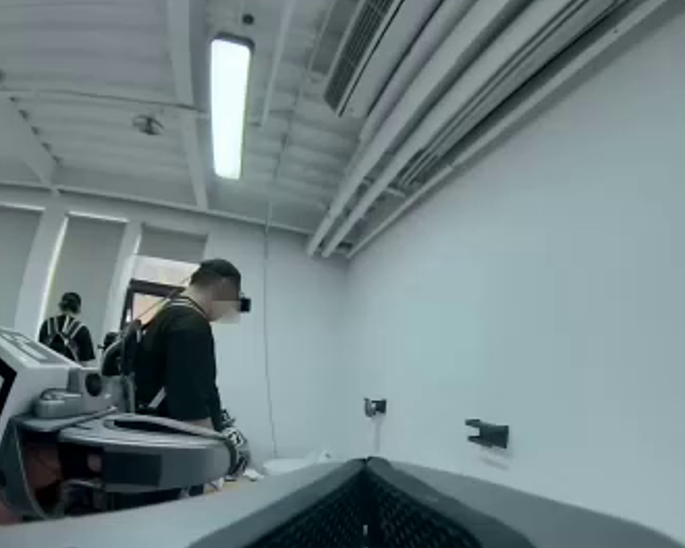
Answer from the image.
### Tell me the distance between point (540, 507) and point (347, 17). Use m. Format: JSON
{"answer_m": 1.82}

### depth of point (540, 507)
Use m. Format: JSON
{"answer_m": 0.06}

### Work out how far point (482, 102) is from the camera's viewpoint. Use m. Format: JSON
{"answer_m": 1.35}

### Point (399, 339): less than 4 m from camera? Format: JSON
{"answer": true}

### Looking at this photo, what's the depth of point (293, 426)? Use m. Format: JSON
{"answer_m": 2.76}

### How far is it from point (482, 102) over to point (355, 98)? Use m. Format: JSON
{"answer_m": 0.62}

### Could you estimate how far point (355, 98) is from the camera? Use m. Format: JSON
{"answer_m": 1.51}

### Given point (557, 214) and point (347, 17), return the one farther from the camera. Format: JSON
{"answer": "point (347, 17)"}

